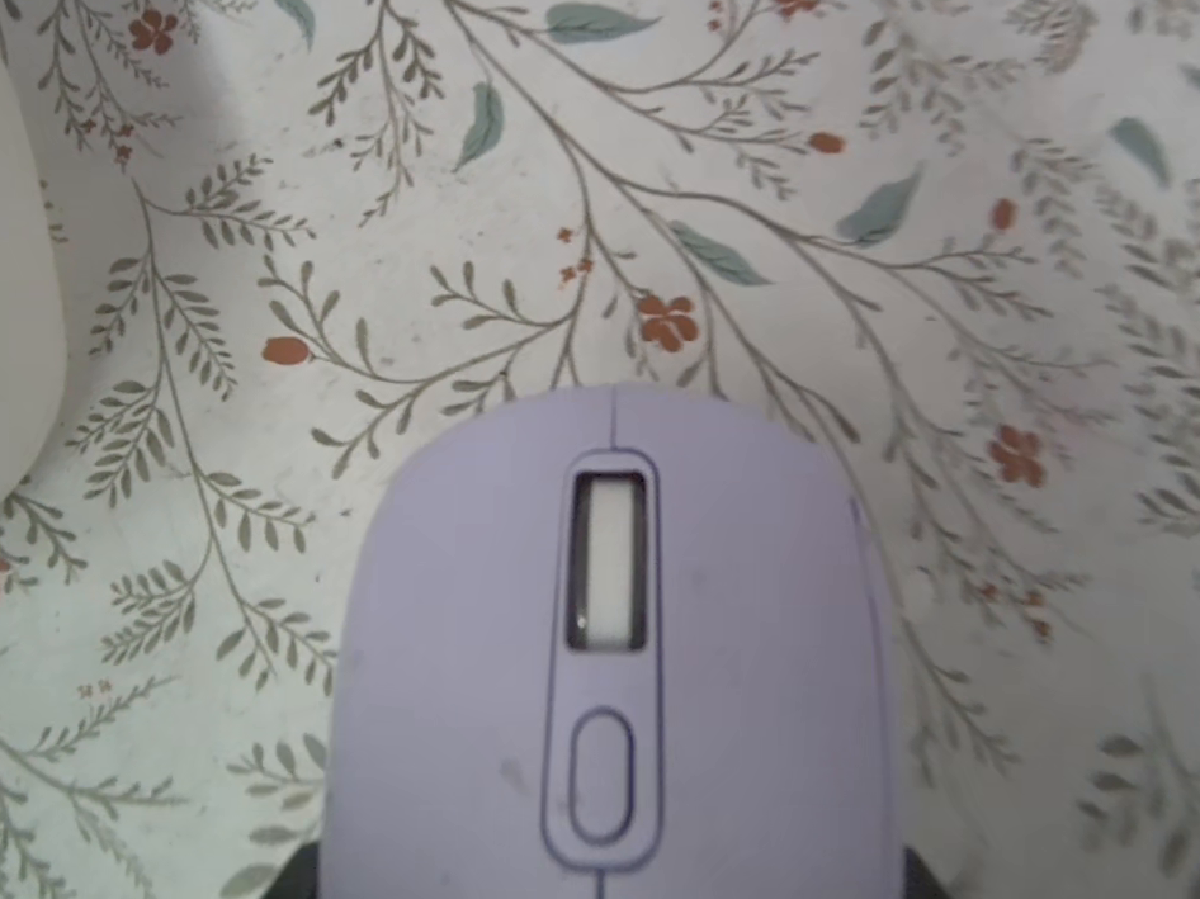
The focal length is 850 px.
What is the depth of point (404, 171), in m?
0.227
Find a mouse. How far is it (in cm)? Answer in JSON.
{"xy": [613, 815], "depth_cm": 7.6}
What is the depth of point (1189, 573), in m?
0.202
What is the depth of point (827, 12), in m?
0.251
